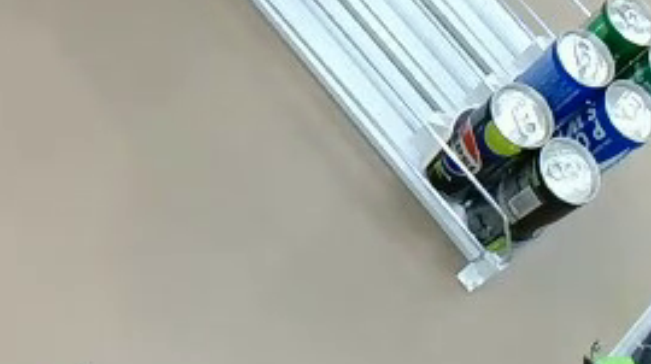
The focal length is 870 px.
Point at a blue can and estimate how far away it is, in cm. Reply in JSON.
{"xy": [616, 119], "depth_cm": 61.4}
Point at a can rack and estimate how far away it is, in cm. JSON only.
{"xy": [396, 20], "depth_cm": 76.9}
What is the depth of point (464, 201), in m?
0.692
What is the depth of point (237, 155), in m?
0.669
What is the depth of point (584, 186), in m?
0.599
